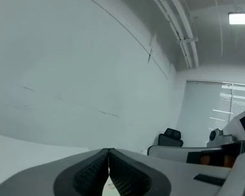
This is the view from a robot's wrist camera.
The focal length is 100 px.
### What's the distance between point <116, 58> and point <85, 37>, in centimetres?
I get 39.4 centimetres.

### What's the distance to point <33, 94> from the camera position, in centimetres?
Estimated at 51.7 centimetres.

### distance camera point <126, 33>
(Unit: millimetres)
Depth: 1070 millimetres.

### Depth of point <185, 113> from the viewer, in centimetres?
Point <185, 113> sits about 202.8 centimetres away.

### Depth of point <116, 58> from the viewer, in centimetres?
Close to 101.0 centimetres.

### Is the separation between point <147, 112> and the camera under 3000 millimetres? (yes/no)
yes

